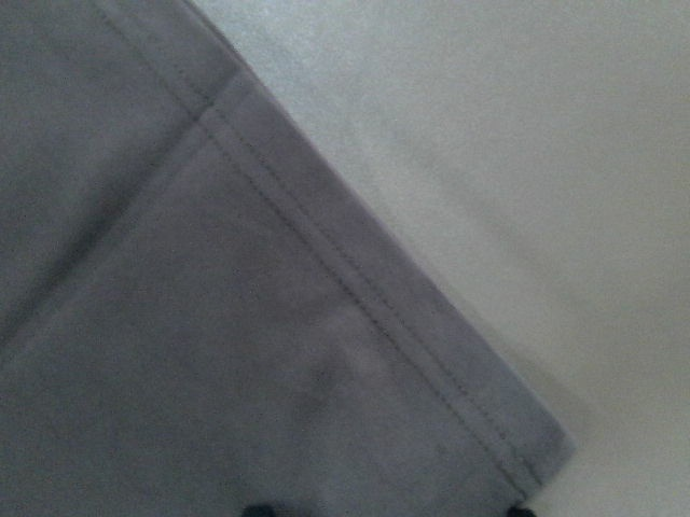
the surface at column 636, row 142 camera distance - 0.150m
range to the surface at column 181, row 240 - 0.146m
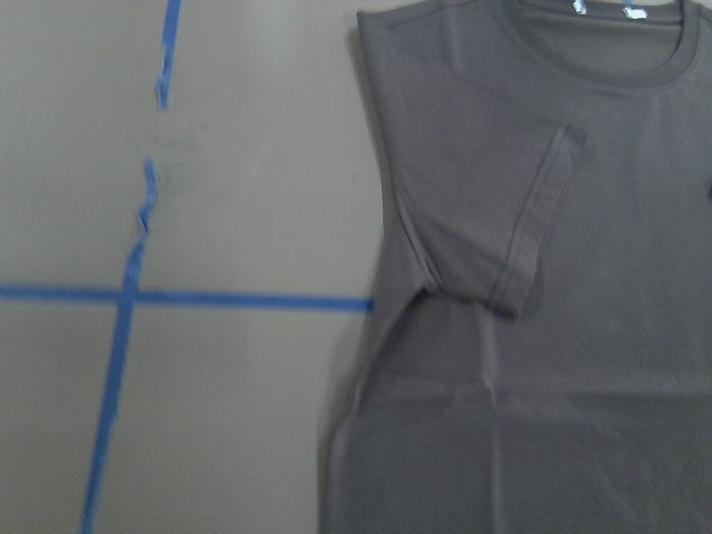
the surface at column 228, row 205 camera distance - 0.356m
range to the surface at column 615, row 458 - 0.333m
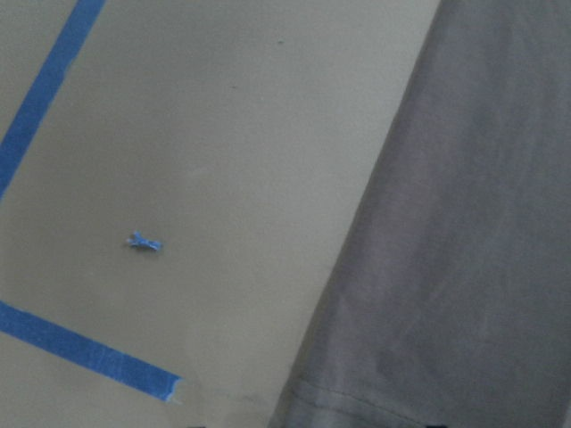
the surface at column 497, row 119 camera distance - 0.176m
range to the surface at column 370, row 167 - 0.170m
